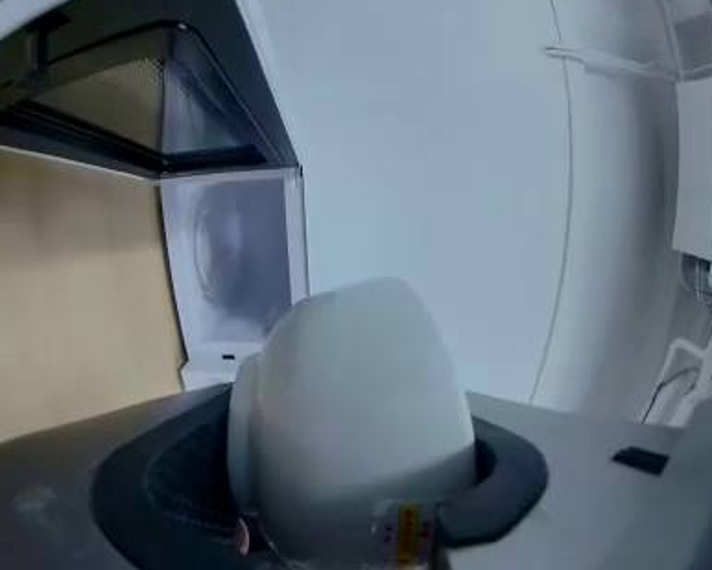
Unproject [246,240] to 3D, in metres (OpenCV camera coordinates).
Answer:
(-0.172, -0.068, 0.412)

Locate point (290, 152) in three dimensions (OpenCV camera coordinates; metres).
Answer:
(-0.069, -0.143, 0.272)

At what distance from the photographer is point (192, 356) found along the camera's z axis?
0.430m

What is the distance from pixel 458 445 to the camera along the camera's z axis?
0.077 m

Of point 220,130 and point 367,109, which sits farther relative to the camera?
point 367,109

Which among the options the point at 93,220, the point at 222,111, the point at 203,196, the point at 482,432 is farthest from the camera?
the point at 203,196

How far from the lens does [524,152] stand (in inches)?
36.57

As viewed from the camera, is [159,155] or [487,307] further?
[487,307]

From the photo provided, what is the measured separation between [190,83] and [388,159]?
84.5 cm

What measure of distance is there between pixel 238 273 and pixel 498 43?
1.185 meters

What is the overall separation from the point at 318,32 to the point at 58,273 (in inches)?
38.41

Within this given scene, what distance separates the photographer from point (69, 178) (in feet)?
0.580

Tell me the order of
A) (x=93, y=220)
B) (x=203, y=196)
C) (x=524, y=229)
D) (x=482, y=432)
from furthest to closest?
(x=524, y=229) > (x=203, y=196) > (x=93, y=220) > (x=482, y=432)

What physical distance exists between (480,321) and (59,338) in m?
1.267

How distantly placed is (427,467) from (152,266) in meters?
0.425

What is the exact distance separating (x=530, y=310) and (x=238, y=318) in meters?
1.220

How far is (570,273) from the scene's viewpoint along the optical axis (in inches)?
45.47

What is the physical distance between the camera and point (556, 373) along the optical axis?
136.3 cm

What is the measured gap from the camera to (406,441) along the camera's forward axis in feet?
0.245

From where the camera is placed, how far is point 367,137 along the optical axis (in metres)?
0.834

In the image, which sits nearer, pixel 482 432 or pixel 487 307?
pixel 482 432

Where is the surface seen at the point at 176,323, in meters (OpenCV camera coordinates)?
(-0.299, 0.074, 0.413)

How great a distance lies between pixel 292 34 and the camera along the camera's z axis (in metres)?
0.670
